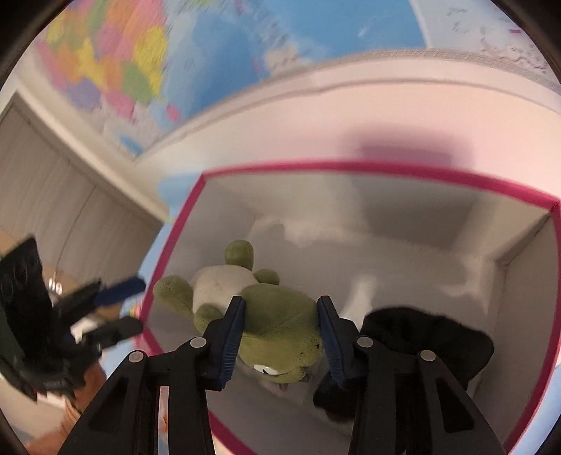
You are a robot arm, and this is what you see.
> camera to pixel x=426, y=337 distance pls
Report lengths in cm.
10.1 centimeters from the camera.
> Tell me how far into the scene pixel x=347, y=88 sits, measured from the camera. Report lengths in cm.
Pixel x=347, y=88 sits about 10.8 centimeters away.
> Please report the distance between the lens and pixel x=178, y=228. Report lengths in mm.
Estimated at 203 millimeters.
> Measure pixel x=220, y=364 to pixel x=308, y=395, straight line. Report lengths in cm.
Somewhere around 12.3 centimeters.
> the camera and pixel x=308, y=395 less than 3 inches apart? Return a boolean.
false
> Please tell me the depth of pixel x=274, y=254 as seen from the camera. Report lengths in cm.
Around 23.4 centimeters.
